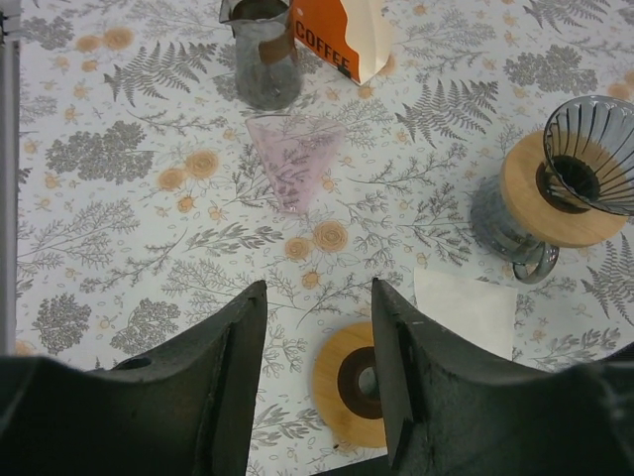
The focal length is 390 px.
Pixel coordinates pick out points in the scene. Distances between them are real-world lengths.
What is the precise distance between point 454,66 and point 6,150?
59.8 centimetres

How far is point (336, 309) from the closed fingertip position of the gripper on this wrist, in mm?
279

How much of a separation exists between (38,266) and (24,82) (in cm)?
26.0

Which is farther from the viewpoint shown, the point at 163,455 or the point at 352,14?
the point at 352,14

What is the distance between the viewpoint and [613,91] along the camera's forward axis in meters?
0.53

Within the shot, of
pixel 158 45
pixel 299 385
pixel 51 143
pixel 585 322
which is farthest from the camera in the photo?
pixel 158 45

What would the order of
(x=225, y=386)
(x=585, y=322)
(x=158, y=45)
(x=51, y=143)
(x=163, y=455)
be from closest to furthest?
(x=163, y=455), (x=225, y=386), (x=585, y=322), (x=51, y=143), (x=158, y=45)

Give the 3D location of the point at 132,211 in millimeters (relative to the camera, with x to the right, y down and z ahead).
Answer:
(-223, -32, 451)

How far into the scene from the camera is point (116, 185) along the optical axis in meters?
0.46

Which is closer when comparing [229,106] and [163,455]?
[163,455]

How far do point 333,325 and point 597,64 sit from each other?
527 millimetres

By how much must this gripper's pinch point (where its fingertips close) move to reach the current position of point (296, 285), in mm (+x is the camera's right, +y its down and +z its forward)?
(-27, 31, 280)

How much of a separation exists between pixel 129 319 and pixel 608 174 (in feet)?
1.63

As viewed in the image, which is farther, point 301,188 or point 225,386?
point 301,188

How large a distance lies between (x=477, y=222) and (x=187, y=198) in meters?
0.34

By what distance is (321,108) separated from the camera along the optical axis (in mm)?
506

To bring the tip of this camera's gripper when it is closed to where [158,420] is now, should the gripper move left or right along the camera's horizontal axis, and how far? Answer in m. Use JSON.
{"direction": "left", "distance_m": 0.021}

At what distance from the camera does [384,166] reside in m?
0.48

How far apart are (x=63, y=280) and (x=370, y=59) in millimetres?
456

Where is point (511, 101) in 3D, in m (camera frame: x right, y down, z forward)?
(0.255, -0.186, 0.520)

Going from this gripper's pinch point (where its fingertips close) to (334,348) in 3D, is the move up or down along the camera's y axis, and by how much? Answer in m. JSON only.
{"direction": "down", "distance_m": 0.092}

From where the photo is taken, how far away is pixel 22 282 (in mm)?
420

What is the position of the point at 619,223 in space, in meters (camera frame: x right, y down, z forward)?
(0.269, -0.014, 0.348)

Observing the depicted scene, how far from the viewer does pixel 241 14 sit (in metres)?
0.42

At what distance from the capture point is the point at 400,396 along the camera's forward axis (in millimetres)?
94

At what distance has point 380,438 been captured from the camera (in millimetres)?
373

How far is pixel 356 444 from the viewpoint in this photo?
1.219 feet
